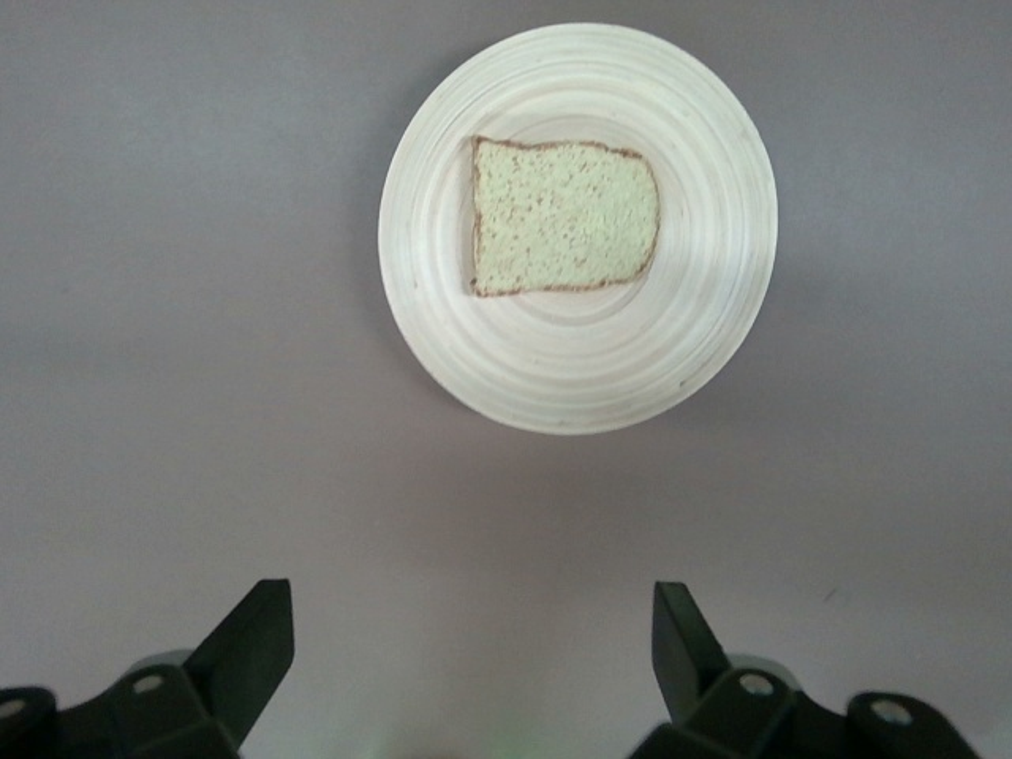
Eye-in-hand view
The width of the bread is 14.0 cm.
